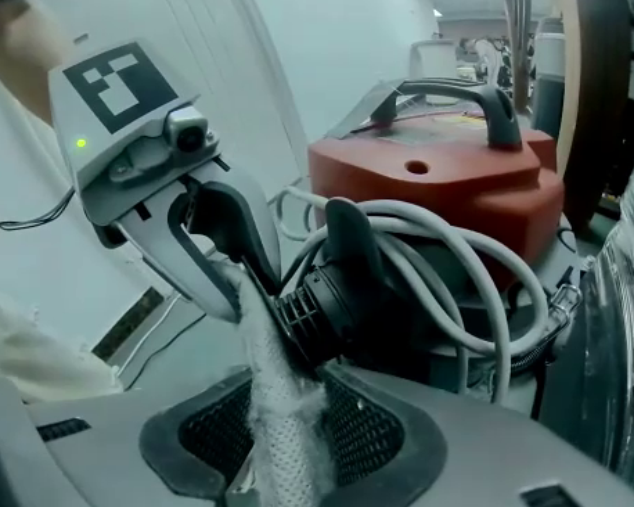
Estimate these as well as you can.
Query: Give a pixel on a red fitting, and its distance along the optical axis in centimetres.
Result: I can't see the red fitting here.
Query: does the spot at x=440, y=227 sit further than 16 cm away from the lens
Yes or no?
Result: No
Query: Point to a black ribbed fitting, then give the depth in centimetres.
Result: x=314, y=309, 11.3 cm
